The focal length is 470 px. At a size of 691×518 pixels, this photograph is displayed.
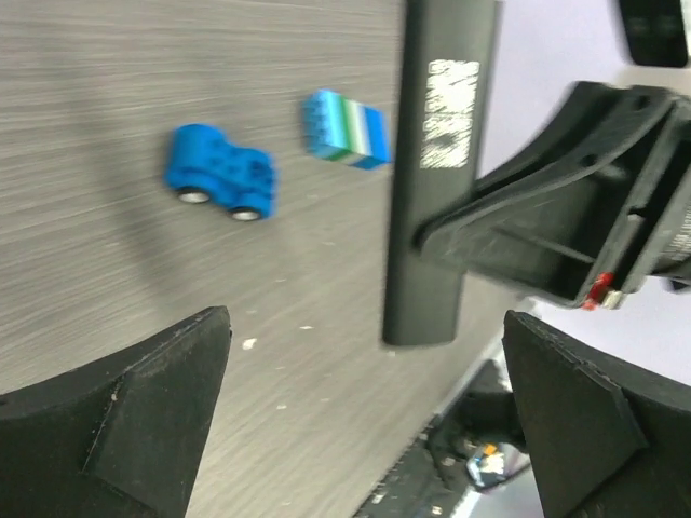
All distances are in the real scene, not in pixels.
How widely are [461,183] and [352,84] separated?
0.435m

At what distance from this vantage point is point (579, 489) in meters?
0.091

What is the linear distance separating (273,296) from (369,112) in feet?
0.825

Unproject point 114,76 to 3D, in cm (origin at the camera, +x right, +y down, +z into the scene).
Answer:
(-17.7, -14.1, 36.9)

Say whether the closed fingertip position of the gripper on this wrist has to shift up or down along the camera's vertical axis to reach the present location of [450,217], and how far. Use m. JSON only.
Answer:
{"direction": "up", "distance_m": 0.036}

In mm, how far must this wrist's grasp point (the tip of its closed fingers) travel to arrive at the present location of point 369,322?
366

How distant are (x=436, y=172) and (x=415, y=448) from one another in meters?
0.410

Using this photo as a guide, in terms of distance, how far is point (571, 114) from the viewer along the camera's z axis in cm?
21.7

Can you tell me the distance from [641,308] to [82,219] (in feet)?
2.477

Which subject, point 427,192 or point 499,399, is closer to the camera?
point 427,192

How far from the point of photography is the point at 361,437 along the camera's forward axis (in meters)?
0.465

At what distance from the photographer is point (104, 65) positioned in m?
0.365

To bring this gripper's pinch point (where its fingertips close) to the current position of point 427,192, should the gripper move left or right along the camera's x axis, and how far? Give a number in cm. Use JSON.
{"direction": "right", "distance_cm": 2.8}

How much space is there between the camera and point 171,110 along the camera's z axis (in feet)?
1.300

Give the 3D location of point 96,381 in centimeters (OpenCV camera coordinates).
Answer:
(-4.5, 2.2, 8.8)

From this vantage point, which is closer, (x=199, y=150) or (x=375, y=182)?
(x=199, y=150)

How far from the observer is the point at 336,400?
0.453 m

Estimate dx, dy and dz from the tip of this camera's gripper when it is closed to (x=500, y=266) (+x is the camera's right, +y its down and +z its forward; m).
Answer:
(0.064, -0.016, 0.058)

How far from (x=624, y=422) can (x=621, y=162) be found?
157mm

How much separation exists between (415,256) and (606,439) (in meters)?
0.127

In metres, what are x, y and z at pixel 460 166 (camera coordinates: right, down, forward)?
(0.048, -0.039, 0.193)

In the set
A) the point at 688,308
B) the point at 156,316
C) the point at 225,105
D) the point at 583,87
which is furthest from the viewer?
the point at 688,308

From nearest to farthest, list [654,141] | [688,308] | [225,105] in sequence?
[654,141] < [225,105] < [688,308]

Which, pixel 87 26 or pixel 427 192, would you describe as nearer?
pixel 427 192

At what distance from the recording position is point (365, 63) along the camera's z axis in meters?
0.618

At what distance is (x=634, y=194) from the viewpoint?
19.1 centimetres

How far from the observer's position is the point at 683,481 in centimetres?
6.0
